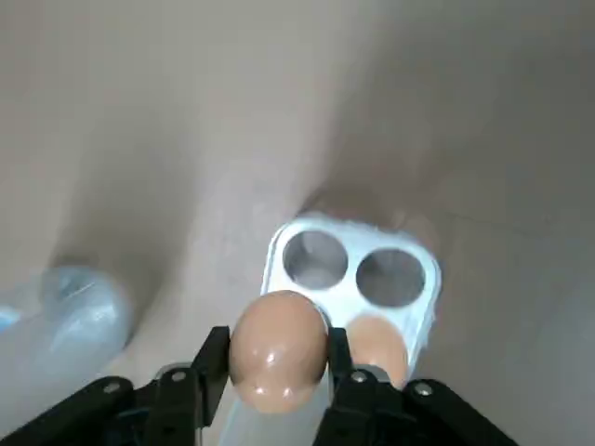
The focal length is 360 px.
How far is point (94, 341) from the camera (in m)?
0.252
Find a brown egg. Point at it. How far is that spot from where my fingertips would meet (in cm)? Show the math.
Where the fingertips would meet: at (280, 345), depth: about 15.6 cm
Brown egg: at (277, 348), depth: about 14.1 cm
Ahead = object depth - fingertip depth = 14.1 - 15.6 = -1.5 cm
Right of the fingertips: about 0.0 cm
Down from the fingertips: about -0.3 cm
Distance = sqrt(ahead^2 + right^2 + down^2) = sqrt((-1.5)^2 + 0.0^2 + (-0.3)^2) = 1.5 cm
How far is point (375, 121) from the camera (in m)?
0.227
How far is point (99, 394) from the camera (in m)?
0.098
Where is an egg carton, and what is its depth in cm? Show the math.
Position in the image: (354, 268)
Edges: (277, 230), (433, 318)
Span in pixels = sqrt((433 - 277)^2 + (318 - 230)^2) = 179 px
True span: about 10.8 cm
Depth = focal length * true span / span in pixels = 360 * 10.8 / 179 = 21.7 cm
